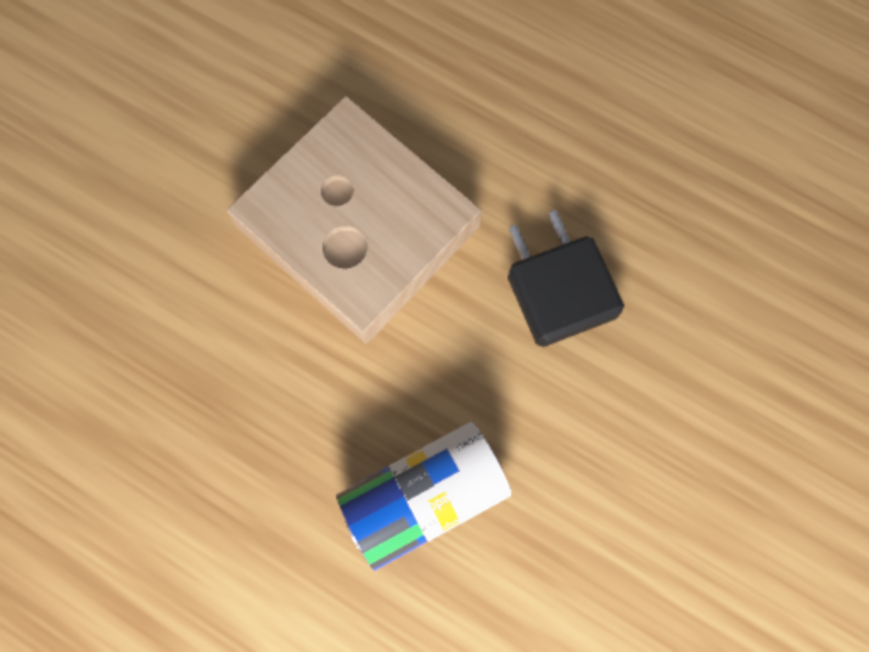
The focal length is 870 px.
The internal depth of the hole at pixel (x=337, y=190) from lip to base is 5 mm.
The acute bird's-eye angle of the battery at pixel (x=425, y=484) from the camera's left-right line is 28 degrees.
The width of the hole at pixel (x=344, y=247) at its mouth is 19 mm.
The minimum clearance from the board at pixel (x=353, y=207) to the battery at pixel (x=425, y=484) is 52 mm.
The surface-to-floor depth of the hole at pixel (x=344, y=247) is 5 mm.
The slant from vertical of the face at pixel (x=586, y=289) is 90 degrees.
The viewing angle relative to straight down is 15 degrees.
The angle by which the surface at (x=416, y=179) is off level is 0 degrees.
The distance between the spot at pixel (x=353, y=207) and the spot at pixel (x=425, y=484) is 122 mm.
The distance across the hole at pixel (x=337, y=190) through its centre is 14 mm.
